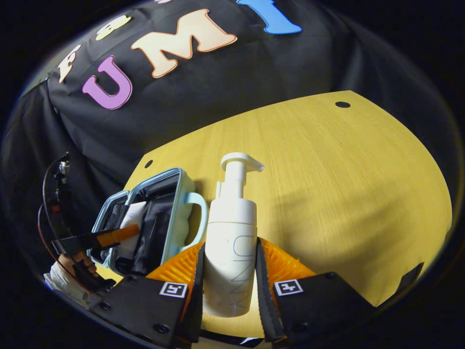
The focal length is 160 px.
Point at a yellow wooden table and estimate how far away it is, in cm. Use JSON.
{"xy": [332, 179], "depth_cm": 26.2}
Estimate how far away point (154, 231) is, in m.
0.38
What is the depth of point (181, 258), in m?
0.10
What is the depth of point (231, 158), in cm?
15.3
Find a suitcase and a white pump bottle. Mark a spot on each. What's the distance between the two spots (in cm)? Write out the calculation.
Suitcase: at (179, 203), depth: about 32.4 cm
White pump bottle: at (231, 233), depth: about 11.5 cm
Difference across the image: about 11.3 cm
Depth difference = 32.4 - 11.5 = 20.9 cm
Straight-line distance = sqrt(difference across the image^2 + depth difference^2) = sqrt(11.3^2 + 20.9^2) = 23.8 cm
